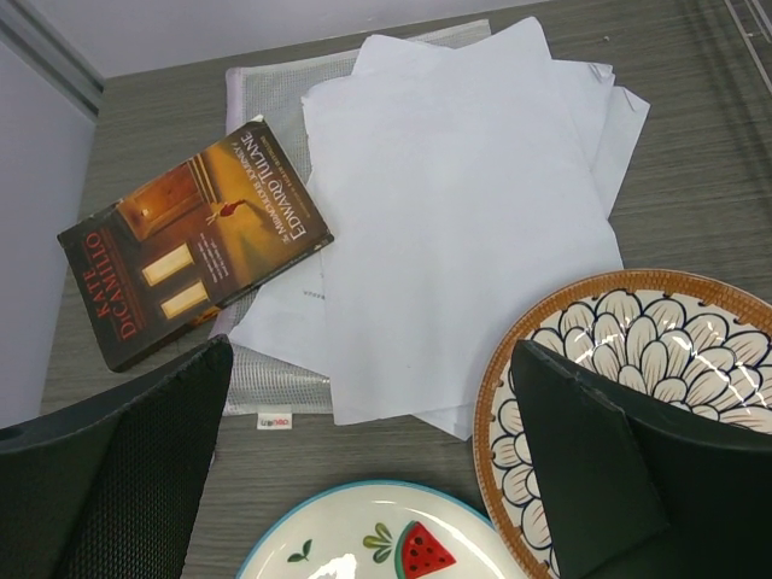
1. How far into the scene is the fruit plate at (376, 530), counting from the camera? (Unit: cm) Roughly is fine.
29 centimeters
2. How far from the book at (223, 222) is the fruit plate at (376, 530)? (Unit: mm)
246 millimeters
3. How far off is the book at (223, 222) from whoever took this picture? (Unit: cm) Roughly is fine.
37 centimeters
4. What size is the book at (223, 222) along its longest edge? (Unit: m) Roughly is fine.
0.19 meters
